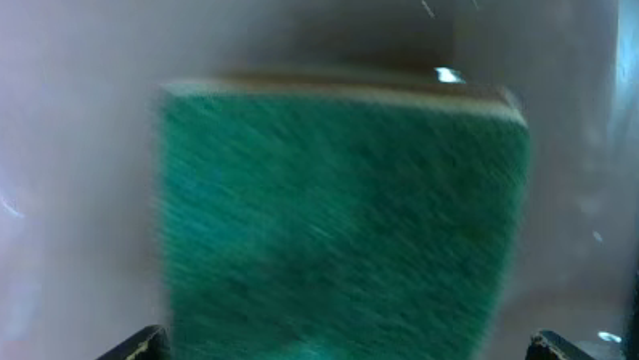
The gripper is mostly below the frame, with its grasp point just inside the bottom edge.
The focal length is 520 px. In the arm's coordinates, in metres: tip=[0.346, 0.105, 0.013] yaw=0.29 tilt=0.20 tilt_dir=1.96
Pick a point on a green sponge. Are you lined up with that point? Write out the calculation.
Green sponge: at (341, 188)
Where the gripper would land: (344, 356)
Error right in the image ≈ 0.000 m
Error up in the image ≈ 0.034 m
Image right, in the arm's axes = (cos(yaw), sin(yaw)) = (cos(0.29), sin(0.29)) = (0.958, 0.286)
Image up, in the arm's axes = (-sin(yaw), cos(yaw)) = (-0.286, 0.958)
Move = error right × image right + error up × image up = 0.000 × (0.958, 0.286) + 0.034 × (-0.286, 0.958) = (-0.010, 0.033) m
Target = tip + move = (0.346, 0.105) + (-0.010, 0.033) = (0.336, 0.138) m
Distance to move = √((-0.010)² + 0.033²) = 0.034 m
Lined up (within 0.02 m)? 0.034 ≥ 0.02, so no
